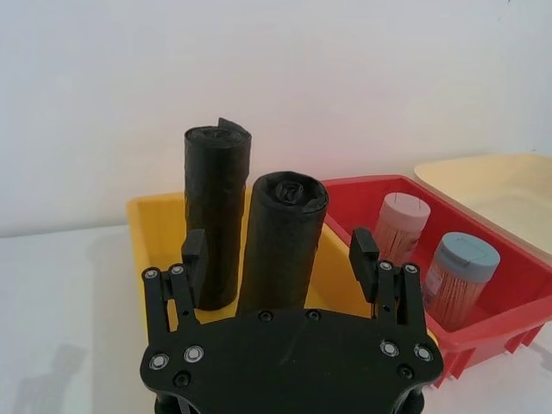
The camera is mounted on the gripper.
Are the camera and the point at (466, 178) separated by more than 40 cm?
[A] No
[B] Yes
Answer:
B
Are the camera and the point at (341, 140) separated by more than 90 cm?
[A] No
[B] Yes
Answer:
A
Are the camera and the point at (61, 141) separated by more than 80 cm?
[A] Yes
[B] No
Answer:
B
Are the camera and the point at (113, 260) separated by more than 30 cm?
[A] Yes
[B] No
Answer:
A
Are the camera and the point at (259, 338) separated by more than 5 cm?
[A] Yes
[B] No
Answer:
A
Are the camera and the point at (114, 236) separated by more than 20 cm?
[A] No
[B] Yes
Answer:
B
